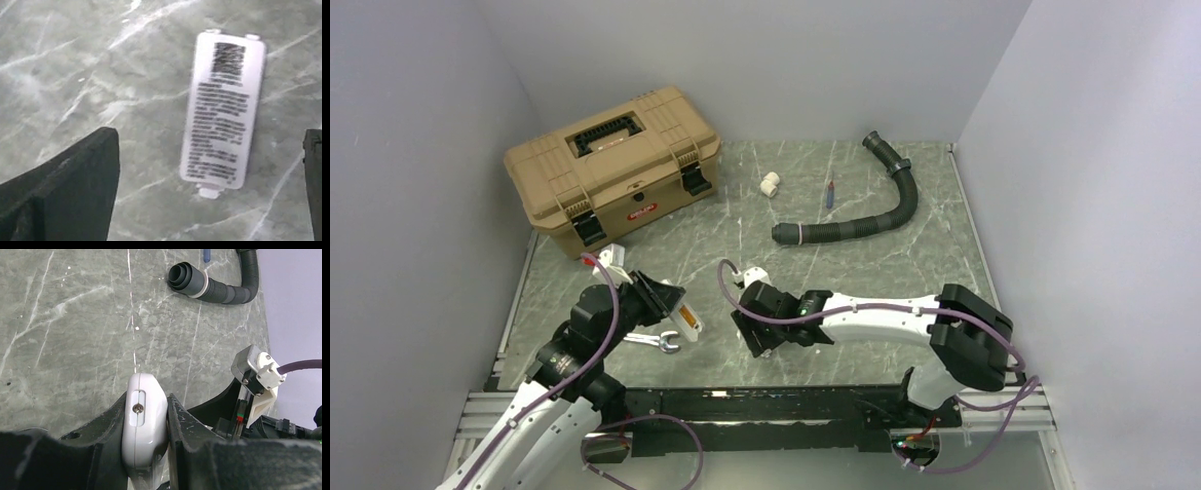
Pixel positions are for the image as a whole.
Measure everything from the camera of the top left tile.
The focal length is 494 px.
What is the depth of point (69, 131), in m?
0.193
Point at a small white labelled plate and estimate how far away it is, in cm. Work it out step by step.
Pixel: (224, 110)
Opposite edges: (187, 110), (255, 119)
Span in pixels = √((255 − 187)² + (119 − 110)²) = 69 px
Physical span ≈ 2.6 cm
Depth = focal length × physical span ÷ span in pixels = 494 × 2.6 ÷ 69 = 18.6 cm
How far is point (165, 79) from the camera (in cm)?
18.0
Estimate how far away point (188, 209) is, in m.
0.197
